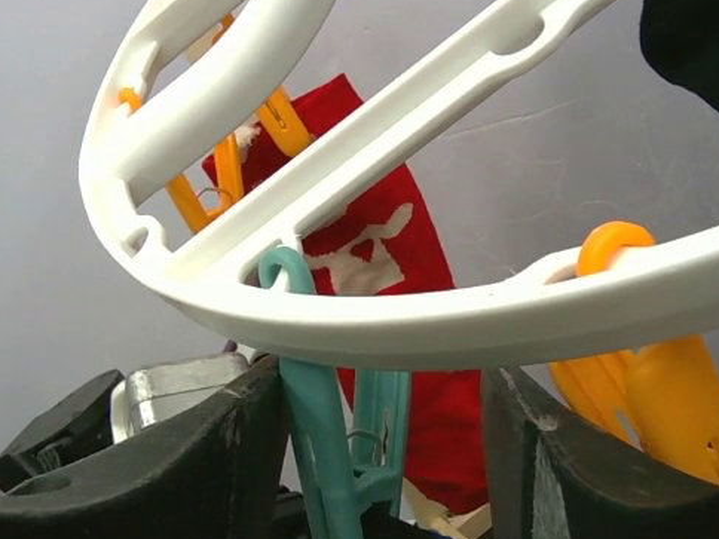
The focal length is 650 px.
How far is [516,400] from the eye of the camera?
107mm

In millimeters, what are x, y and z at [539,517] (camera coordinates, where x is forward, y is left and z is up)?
(76, -22, -31)

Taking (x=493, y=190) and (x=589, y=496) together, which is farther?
(x=493, y=190)

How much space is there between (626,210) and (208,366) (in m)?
0.390

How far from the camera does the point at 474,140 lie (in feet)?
1.656

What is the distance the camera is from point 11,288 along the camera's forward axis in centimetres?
63.5

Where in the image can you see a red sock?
[407, 250]

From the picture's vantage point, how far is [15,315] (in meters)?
0.646

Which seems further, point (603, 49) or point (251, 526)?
point (603, 49)

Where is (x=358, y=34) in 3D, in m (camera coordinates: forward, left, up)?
(0.491, -0.001, 0.176)

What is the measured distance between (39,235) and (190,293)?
534mm

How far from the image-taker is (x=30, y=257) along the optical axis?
618mm

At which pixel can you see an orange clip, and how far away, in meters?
[669, 398], 0.117 meters

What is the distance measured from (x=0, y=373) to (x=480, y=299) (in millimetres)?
693

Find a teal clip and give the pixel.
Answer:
[339,450]

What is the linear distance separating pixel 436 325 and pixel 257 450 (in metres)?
0.037

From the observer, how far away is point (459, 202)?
525mm

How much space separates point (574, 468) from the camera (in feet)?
0.250

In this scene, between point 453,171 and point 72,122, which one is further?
point 72,122

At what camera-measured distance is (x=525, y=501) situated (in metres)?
0.085
